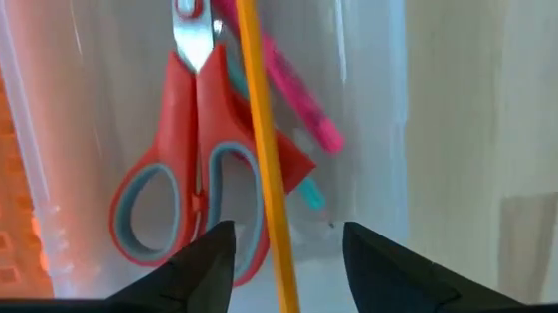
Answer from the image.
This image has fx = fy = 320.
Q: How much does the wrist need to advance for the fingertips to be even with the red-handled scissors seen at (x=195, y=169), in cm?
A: 2.7
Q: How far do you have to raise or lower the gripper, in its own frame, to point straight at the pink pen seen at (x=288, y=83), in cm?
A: 4.8 up
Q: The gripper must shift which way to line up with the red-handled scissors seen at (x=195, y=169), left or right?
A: left
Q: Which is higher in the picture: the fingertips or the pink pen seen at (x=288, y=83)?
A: the pink pen seen at (x=288, y=83)
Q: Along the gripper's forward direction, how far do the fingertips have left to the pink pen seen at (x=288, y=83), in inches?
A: 1.9
